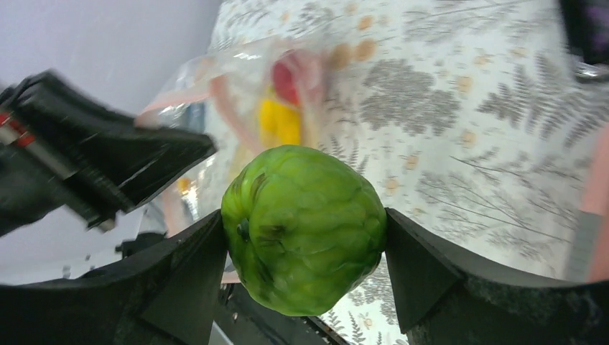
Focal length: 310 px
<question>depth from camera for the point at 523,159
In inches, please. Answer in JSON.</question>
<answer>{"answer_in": 11.0}</answer>
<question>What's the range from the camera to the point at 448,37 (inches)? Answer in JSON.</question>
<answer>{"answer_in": 13.3}</answer>
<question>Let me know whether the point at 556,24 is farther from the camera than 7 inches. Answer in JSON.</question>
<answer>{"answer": true}</answer>
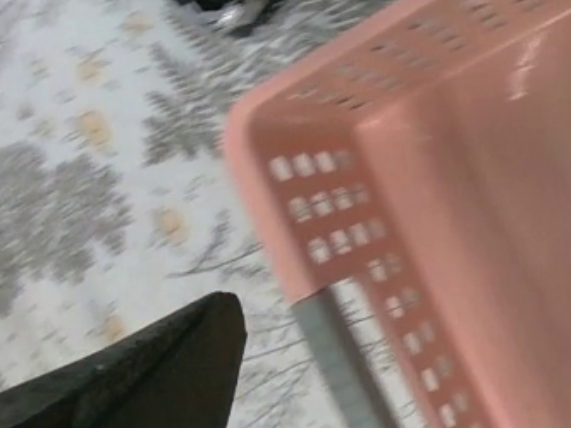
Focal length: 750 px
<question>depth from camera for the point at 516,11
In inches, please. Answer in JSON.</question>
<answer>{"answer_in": 9.7}</answer>
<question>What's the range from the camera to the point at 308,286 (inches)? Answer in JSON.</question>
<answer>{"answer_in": 9.3}</answer>
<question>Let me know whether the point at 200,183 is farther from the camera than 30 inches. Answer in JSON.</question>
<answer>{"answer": false}</answer>
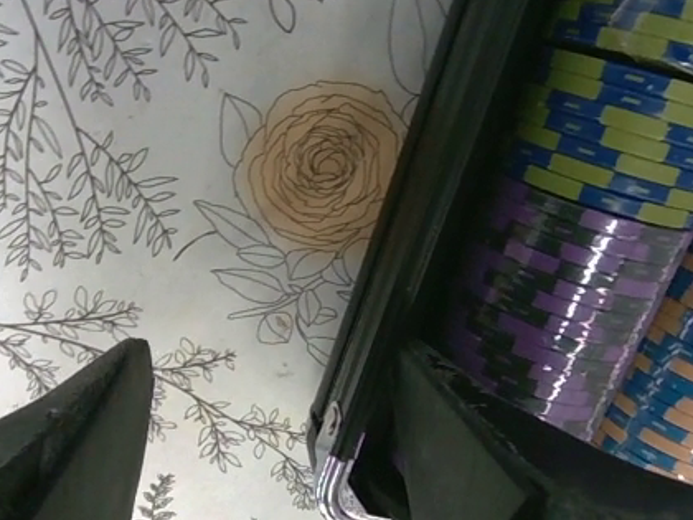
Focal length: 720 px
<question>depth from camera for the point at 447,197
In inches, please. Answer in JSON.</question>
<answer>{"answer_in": 5.2}</answer>
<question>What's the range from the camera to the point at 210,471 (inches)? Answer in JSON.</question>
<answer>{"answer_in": 7.4}</answer>
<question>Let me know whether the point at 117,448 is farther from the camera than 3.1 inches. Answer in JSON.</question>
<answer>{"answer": true}</answer>
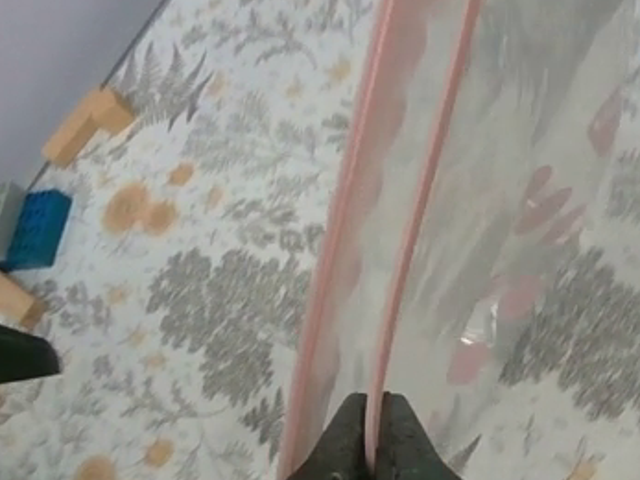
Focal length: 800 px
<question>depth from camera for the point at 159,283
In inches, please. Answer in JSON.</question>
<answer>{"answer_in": 23.2}</answer>
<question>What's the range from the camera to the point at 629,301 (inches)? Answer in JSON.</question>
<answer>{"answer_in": 16.2}</answer>
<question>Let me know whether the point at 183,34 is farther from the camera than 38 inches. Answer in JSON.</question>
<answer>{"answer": false}</answer>
